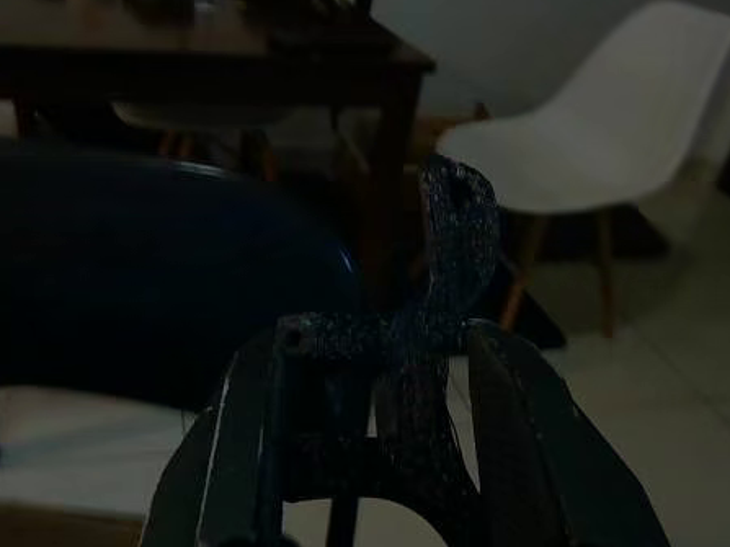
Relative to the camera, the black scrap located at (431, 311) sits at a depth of 109 mm.
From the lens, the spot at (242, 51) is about 809 mm away.
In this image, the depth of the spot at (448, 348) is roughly 107 mm.
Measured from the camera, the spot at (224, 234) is 448 mm away.
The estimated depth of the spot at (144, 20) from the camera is 846 mm.
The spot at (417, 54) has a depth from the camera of 890 mm.
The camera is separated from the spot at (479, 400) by 95 mm.
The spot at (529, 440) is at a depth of 79 mm.
